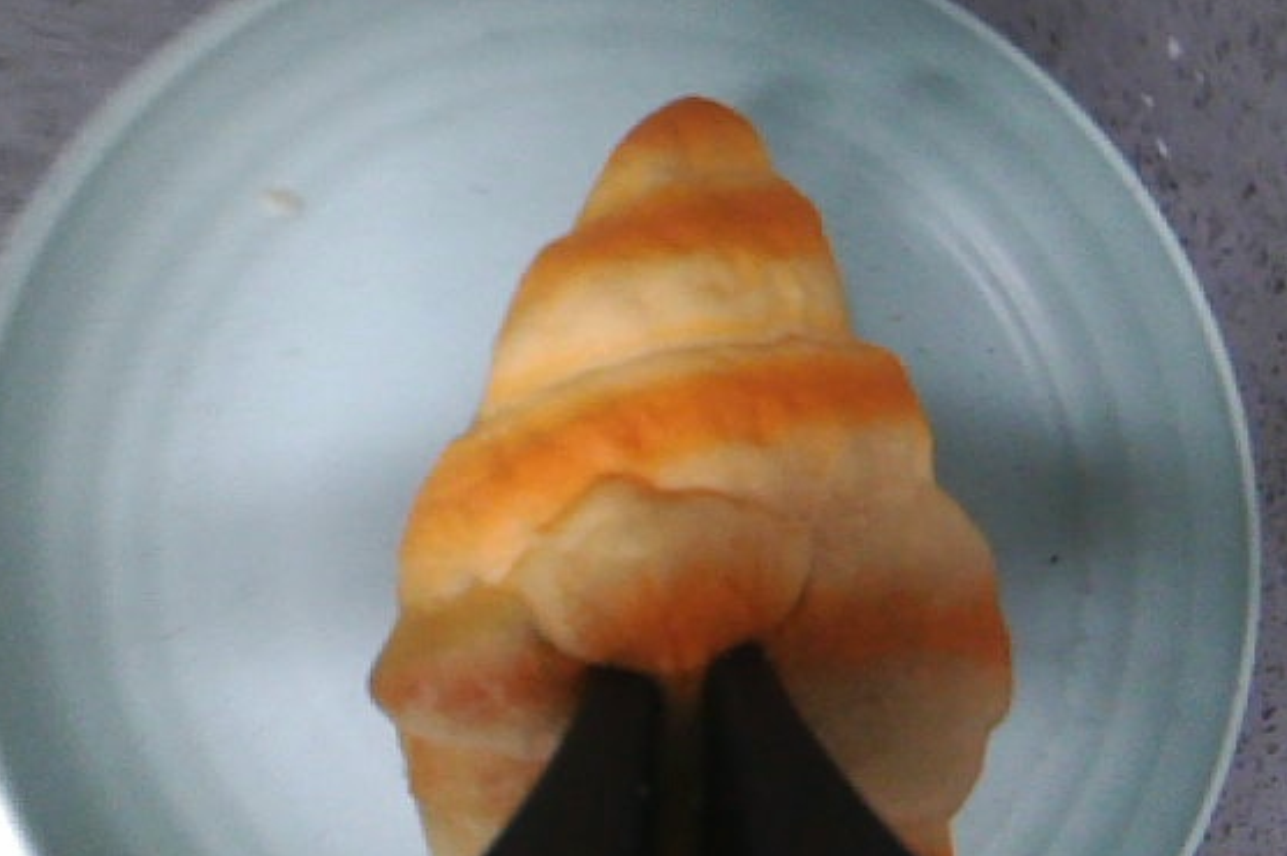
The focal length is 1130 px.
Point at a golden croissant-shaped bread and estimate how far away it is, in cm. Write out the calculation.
Pixel: (690, 475)
Edge pixels: (395, 721), (927, 424)
Span in the image = √((927 − 395)² + (721 − 424)²) = 609 px
Physical span ≈ 6.7 cm
Depth = focal length × physical span ÷ span in the image = 1130 × 6.7 ÷ 609 = 12.4 cm
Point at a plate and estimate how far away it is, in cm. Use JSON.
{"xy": [244, 306], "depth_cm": 18.6}
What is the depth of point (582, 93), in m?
0.193
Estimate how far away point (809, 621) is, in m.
0.119
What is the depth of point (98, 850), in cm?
17.3
